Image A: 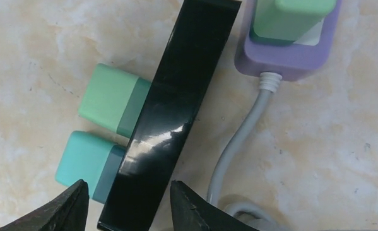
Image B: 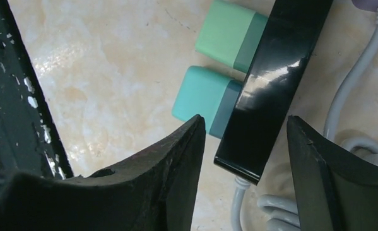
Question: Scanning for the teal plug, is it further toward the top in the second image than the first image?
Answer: Yes.

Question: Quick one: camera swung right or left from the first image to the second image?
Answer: Left.

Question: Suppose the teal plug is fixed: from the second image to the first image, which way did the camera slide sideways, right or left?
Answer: Right.

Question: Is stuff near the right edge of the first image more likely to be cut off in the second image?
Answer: Yes.

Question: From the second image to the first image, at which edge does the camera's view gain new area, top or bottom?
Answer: Top.

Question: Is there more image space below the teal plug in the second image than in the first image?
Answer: Yes.

